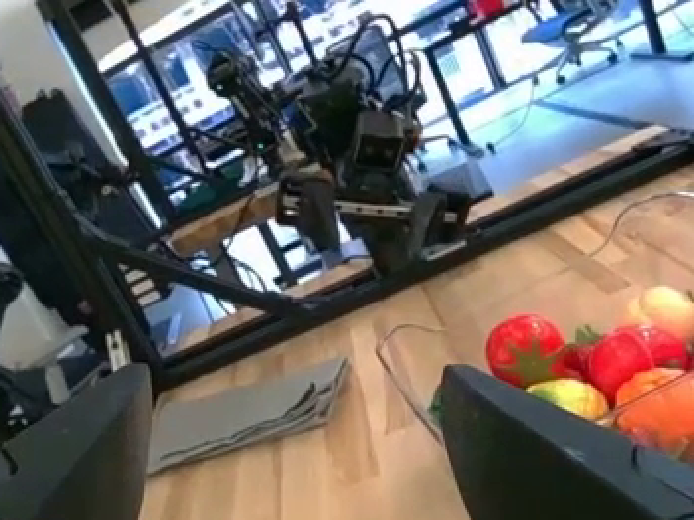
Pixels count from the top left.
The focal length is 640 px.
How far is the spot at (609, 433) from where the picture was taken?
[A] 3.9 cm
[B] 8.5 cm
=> [B] 8.5 cm
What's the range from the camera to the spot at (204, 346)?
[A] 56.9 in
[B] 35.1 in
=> [B] 35.1 in
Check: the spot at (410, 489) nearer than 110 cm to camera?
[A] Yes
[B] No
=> [A] Yes
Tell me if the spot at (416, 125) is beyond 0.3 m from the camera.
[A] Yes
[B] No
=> [A] Yes
